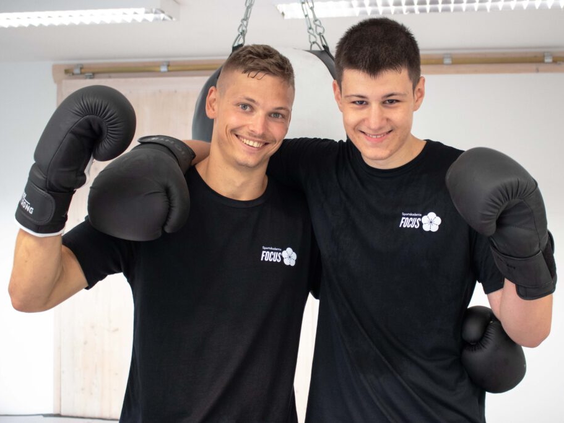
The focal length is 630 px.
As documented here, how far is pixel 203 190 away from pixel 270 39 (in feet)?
9.38

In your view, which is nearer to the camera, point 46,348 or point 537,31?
point 537,31

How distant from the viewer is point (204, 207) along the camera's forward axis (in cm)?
164

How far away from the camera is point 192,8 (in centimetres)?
362

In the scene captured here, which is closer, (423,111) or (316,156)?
(316,156)

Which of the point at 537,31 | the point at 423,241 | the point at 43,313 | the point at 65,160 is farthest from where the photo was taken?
the point at 43,313

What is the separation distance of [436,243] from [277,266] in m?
0.42

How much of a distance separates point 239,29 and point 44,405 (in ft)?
13.2

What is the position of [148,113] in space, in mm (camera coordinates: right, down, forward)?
(-1019, -749, 4805)

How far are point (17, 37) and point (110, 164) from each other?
3360mm

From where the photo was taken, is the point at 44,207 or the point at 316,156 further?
the point at 316,156

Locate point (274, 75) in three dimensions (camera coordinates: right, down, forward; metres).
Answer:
(-0.02, -0.36, 1.65)

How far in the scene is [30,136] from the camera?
5.05 meters

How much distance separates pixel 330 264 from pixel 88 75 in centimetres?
380

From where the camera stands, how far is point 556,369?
4284 mm

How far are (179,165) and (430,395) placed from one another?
0.85 m

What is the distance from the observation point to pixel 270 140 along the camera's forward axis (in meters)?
1.63

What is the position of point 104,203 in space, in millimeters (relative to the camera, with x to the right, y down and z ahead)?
(-381, -17, 1349)

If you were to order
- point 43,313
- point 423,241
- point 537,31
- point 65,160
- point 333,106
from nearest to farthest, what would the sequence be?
point 65,160 < point 423,241 < point 333,106 < point 537,31 < point 43,313

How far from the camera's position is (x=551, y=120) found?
4.31 metres

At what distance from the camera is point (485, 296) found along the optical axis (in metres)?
4.31

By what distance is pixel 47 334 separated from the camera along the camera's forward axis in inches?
198

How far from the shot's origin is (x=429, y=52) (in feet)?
14.4
